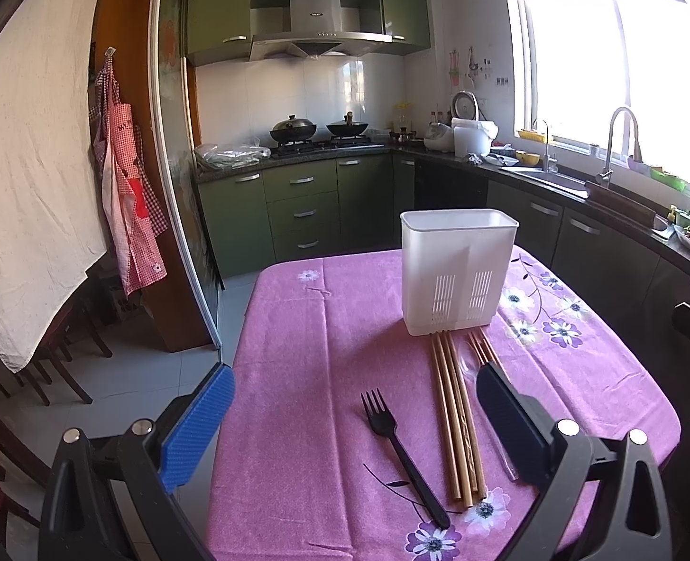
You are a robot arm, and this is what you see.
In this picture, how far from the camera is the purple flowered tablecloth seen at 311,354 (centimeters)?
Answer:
Around 37.7 cm.
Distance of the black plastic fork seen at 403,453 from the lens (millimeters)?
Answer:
Somewhere near 244 mm.
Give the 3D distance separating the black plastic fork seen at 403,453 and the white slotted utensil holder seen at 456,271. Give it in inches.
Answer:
roughly 8.5 in
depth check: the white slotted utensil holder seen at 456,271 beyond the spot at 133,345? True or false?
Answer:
false
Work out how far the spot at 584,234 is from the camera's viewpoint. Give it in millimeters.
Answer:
The depth is 725 mm.
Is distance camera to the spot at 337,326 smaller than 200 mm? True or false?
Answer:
false
